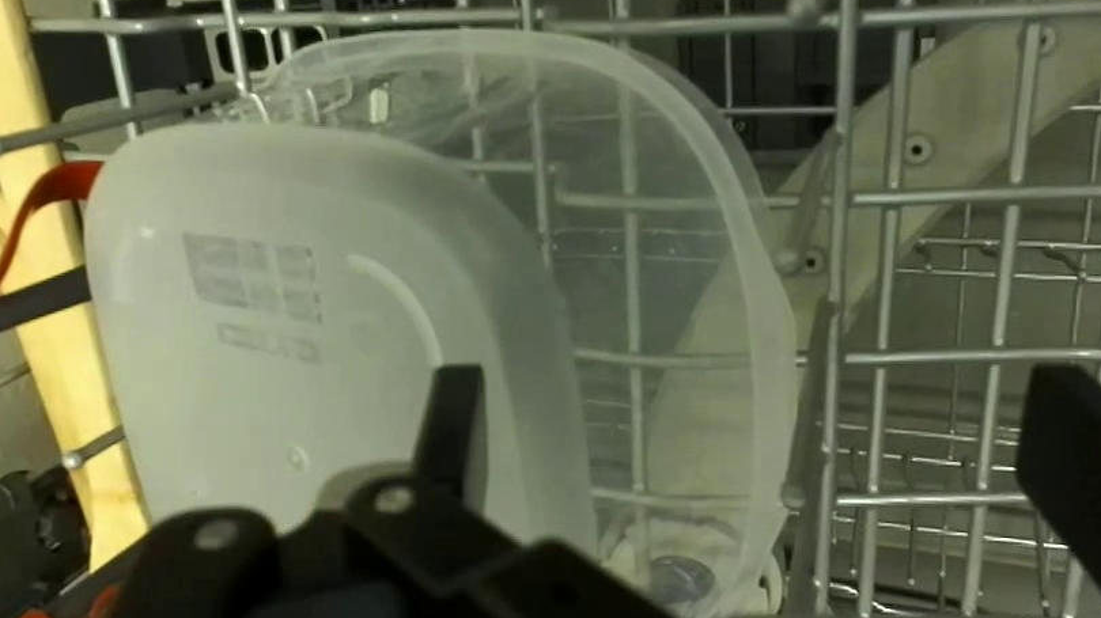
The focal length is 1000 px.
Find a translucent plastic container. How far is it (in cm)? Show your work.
Pixel: (507, 99)
Opposite edges: (410, 33), (781, 482)
Size in the image = √((781 - 410)² + (482 - 33)²) = 582 px
Actual size ≈ 14.1 cm
Depth = focal length · actual size / size in the image = 1000 · 14.1 / 582 = 24.2 cm
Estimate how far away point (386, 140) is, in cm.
18.7
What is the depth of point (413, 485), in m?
0.12
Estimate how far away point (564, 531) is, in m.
0.19
